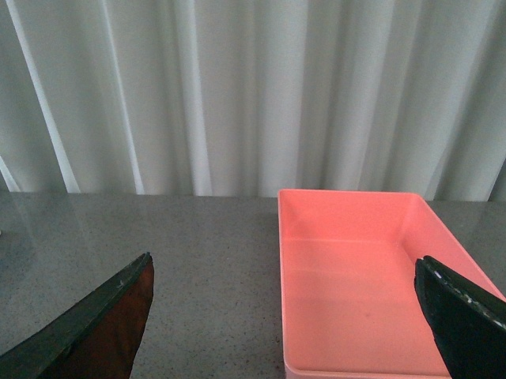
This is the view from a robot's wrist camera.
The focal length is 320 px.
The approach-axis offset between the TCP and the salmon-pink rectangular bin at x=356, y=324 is 8 inches.
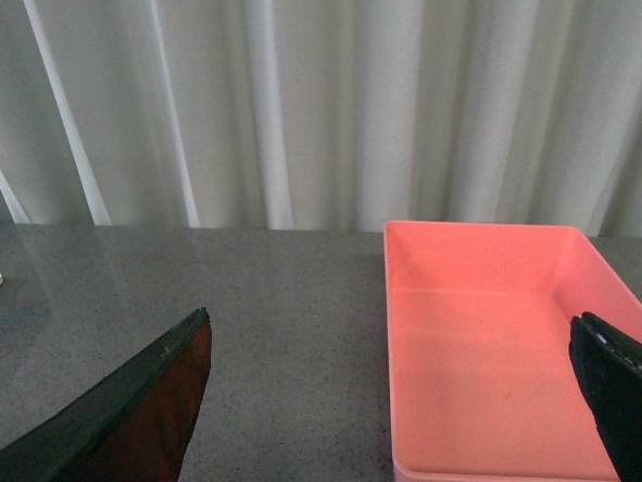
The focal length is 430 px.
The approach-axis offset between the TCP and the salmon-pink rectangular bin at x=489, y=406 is 8 inches.
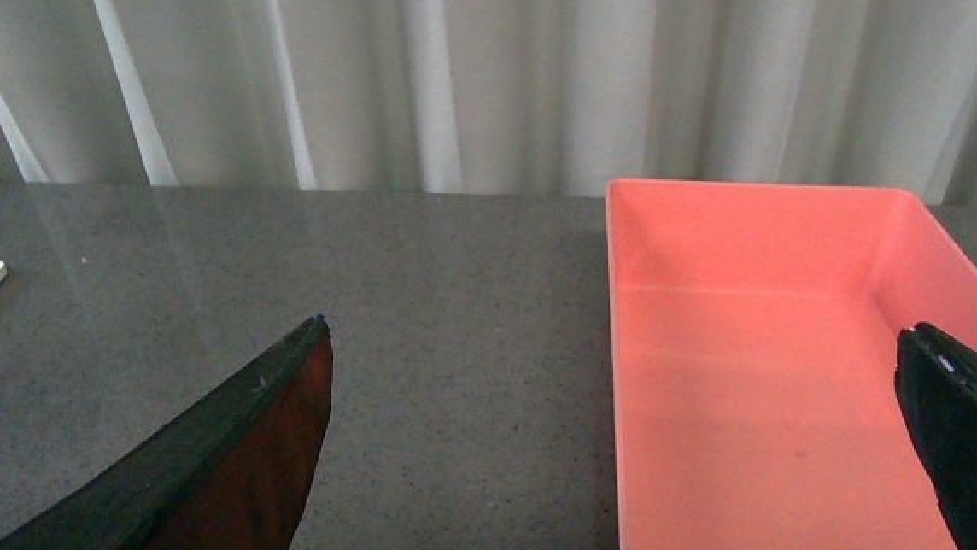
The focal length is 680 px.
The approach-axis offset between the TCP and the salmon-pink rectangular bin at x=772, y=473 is 8 inches.
